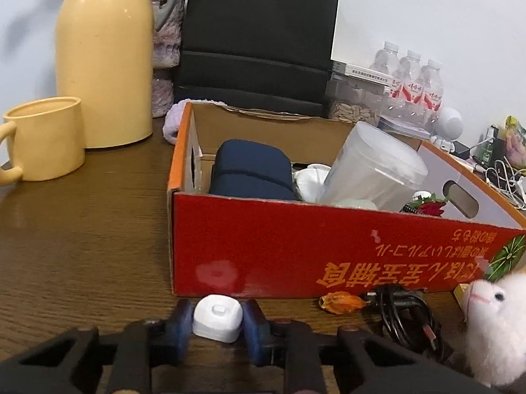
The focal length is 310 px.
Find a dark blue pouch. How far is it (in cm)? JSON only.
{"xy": [249, 180], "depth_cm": 23.3}
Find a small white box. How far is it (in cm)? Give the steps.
Location: (218, 317)
Opposite edges: (212, 340), (223, 295)
Apparent span = √((223 − 212)² + (340 − 295)²) = 46 px
Real span ≈ 2.4 cm
Distance from the camera = focal length × real span / apparent span = 310 × 2.4 / 46 = 16.2 cm
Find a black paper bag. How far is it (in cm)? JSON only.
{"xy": [259, 31], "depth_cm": 42.4}
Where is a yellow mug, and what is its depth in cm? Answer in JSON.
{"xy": [47, 141], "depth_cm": 27.4}
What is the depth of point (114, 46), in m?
0.31
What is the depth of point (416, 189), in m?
0.20
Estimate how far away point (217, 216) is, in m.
0.15
